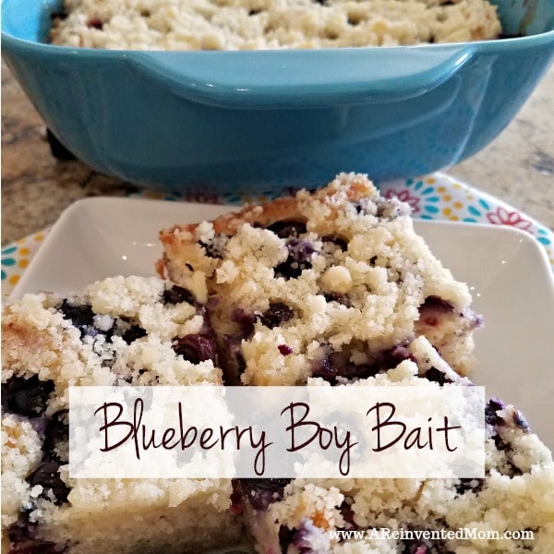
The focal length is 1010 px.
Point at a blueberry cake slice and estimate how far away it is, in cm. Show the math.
Location: (321, 287)
Edge pixels: (158, 265), (468, 304)
Size in pixels = sqrt((468 - 158)**2 + (304 - 265)**2) = 312 px
Real size ~ 7.5 cm
Depth = focal length * real size / size in pixels = 1010 * 7.5 / 312 = 24.3 cm
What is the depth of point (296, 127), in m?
0.270
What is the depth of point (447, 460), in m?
0.210
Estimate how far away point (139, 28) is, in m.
0.305
